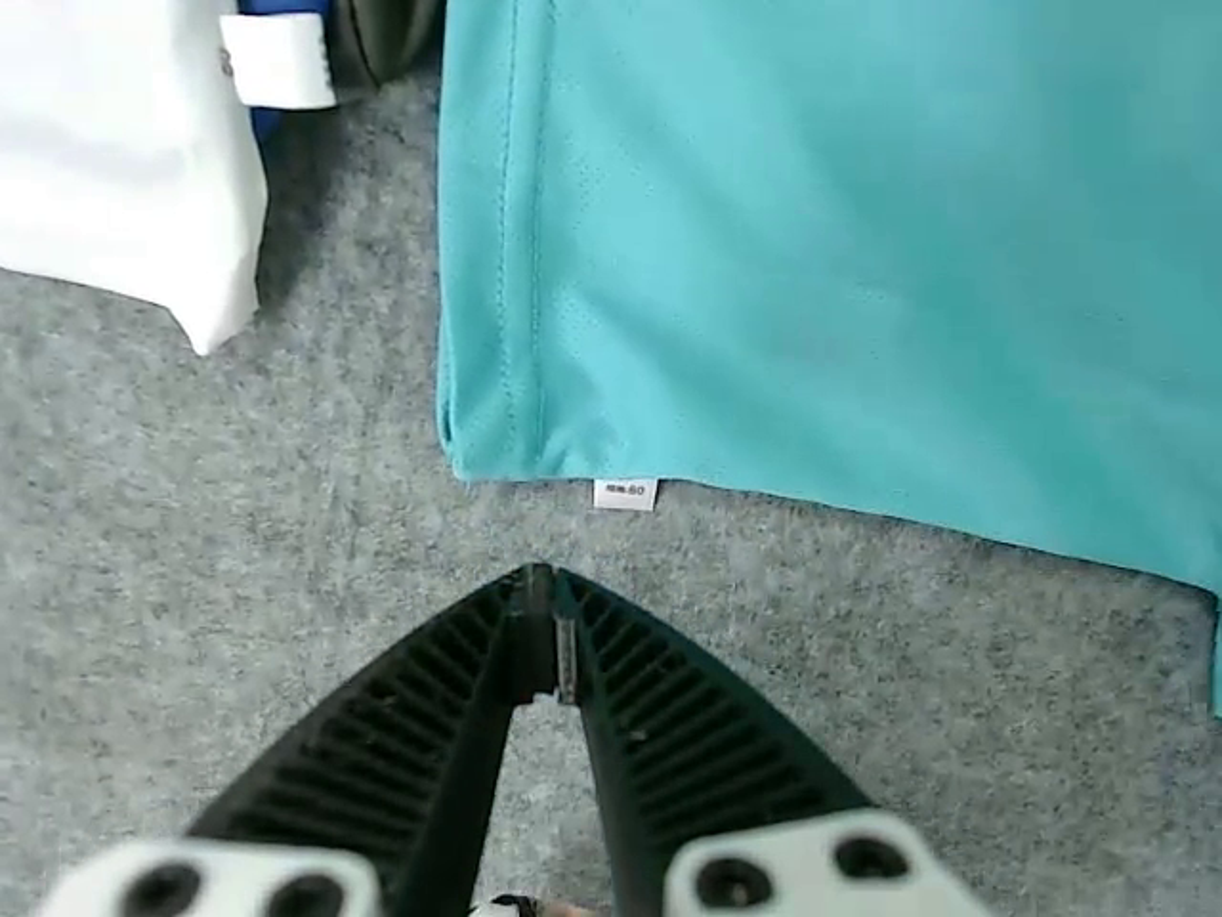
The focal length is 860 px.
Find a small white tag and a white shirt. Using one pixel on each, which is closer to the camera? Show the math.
Small white tag: at (625, 497), depth ≈ 20.1 cm
White shirt: at (115, 155), depth ≈ 15.4 cm
Comparison: 15.4 < 20.1
Closer: white shirt
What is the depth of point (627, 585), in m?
0.21
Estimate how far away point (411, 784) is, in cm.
8.7
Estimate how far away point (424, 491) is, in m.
0.20
